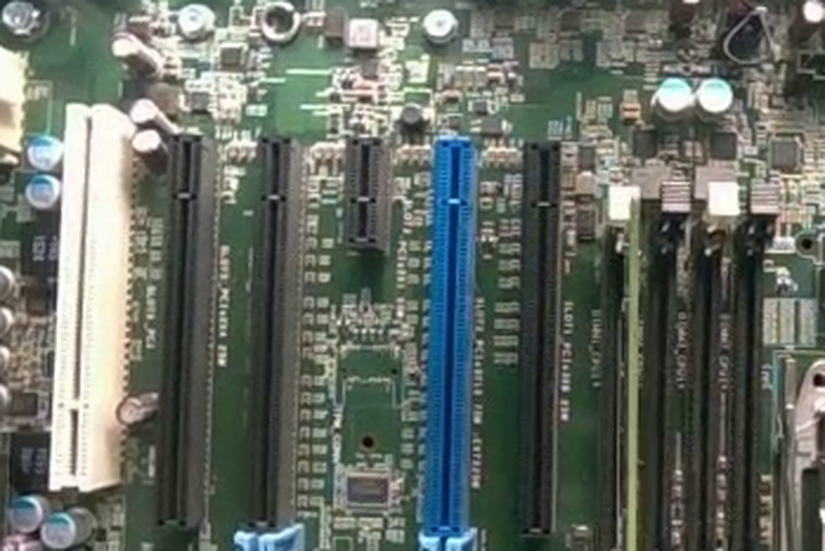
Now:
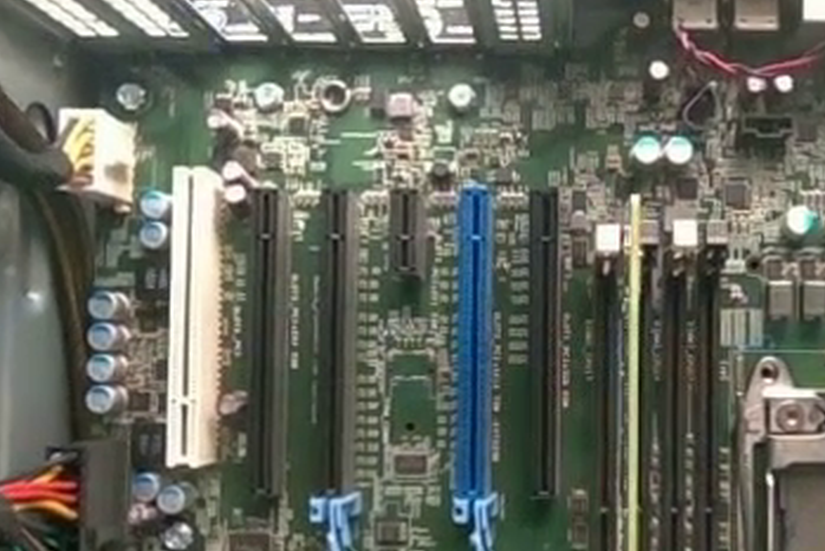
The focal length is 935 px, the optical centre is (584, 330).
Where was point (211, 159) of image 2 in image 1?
[120, 98]
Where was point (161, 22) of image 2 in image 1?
out of view
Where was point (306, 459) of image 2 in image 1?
[233, 482]
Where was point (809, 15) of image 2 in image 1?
out of view
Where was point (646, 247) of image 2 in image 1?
[672, 216]
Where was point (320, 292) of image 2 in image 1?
[255, 268]
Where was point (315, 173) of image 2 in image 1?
[253, 119]
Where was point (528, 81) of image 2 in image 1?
[525, 7]
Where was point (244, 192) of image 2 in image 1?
[159, 139]
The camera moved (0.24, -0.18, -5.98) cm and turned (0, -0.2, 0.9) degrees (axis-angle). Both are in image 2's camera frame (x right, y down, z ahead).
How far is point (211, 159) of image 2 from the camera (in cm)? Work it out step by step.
Match in image 1: (120, 98)
Lens distortion: small
Corrected for the turn = (120, 98) rotated by (0, 0.2, -0.9) degrees = (120, 106)
Shift in x = 120 − 211 = -91 px
Pixels from centre = 120 − 584 = -464 px
Depth = (focal length × move right − pixels from centre × move ahead) / shift = (935 × 0.24 − (-464) × (-5.98)) / (-91) = (224.4 − 2774.72) / (-91) = -2550.32 / (-91) = 28.0 cm
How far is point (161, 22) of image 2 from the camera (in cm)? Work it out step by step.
Match in image 1: out of view, so can't triangulate
Depth by eye ≈ 26.2 cm
